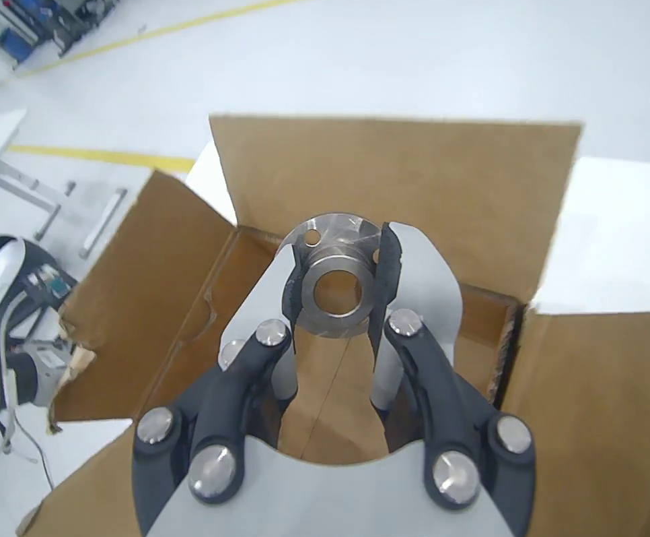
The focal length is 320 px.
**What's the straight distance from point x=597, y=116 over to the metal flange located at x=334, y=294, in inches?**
I'd say 53.4 in.

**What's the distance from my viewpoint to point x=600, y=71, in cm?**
That's 102.4 cm.

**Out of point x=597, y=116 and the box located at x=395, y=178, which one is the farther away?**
Point x=597, y=116, it's more distant.

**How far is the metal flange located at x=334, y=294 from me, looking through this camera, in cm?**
It's 13.0 cm away.

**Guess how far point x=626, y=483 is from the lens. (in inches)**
It's roughly 4.5 in from the lens.

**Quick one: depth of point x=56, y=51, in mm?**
About 4019 mm.

